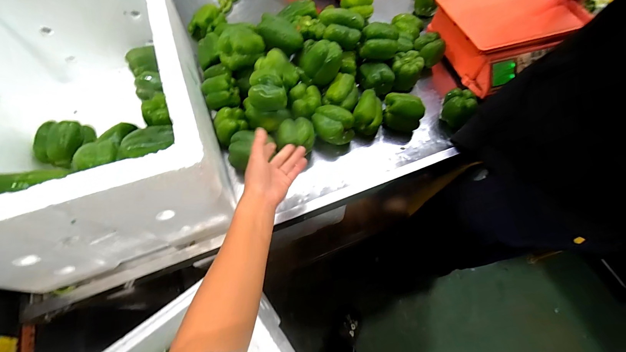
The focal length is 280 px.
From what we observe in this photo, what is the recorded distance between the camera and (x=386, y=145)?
0.64 metres

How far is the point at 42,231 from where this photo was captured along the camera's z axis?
328 mm

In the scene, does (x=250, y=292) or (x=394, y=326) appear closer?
(x=250, y=292)

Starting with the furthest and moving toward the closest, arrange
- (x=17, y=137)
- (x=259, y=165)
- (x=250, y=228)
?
1. (x=17, y=137)
2. (x=259, y=165)
3. (x=250, y=228)

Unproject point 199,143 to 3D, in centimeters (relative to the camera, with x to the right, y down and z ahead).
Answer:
(-14.3, -4.0, 34.7)

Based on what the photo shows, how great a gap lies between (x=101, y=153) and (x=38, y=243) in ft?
0.53

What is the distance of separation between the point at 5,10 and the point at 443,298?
5.278 ft

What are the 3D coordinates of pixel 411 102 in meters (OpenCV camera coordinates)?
(0.209, -0.156, 0.583)

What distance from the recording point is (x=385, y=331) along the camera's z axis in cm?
112.2

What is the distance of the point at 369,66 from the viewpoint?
657 mm

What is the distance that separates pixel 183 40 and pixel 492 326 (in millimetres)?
1516

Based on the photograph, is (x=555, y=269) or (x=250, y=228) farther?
(x=555, y=269)

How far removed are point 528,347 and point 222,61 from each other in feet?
5.00

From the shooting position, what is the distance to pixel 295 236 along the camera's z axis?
106.8 centimetres

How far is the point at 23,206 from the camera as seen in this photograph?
0.29 metres

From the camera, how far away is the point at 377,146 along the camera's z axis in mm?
642

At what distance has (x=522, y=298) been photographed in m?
1.15

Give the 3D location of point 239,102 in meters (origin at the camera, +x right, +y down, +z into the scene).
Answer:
(-0.169, -0.169, 0.635)

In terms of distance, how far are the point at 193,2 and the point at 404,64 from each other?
2.395ft

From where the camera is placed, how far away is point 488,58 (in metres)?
0.63

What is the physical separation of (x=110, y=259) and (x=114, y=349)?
0.14m

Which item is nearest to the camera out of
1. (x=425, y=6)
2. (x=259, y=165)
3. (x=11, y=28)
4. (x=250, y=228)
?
(x=250, y=228)

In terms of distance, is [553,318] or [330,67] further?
[553,318]
